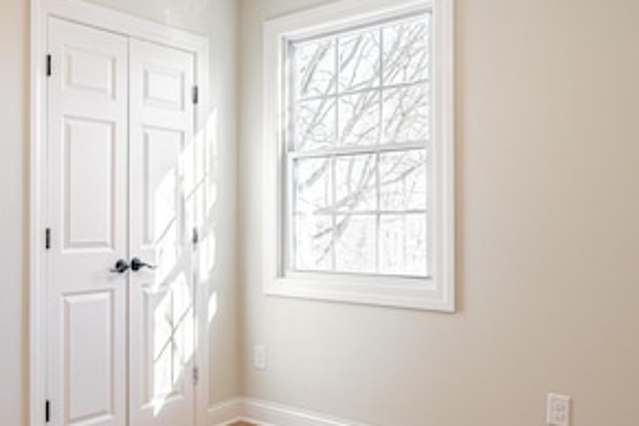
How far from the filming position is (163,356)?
10.5ft

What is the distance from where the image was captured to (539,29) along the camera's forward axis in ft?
9.42

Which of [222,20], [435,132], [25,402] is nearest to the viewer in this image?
[25,402]

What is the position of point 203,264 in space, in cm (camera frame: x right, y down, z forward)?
(-66, 29, 344)

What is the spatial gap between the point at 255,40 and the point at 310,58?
1.17 ft

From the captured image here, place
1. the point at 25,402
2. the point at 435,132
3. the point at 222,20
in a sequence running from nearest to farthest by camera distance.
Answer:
the point at 25,402
the point at 435,132
the point at 222,20

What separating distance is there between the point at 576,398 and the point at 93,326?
210cm

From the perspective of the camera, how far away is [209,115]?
350cm

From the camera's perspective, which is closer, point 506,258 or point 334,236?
point 506,258

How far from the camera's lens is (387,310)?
3183 millimetres

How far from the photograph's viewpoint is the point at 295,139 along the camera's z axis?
3.58 metres

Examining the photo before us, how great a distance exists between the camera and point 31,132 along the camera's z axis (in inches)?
100

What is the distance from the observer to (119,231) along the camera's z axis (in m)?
2.95

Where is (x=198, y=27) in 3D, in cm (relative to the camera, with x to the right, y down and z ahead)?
(-68, -101, 345)

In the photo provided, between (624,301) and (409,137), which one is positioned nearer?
(624,301)

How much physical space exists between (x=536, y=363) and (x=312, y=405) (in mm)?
1173

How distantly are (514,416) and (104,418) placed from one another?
1.85m

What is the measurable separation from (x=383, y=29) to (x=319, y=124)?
0.57m

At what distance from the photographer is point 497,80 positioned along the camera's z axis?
296cm

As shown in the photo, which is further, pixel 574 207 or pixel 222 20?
pixel 222 20

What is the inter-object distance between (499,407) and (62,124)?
2.30 meters

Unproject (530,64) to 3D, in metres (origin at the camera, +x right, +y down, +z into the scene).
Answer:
(0.84, -0.61, 2.89)

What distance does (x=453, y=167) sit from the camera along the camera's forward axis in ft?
9.94
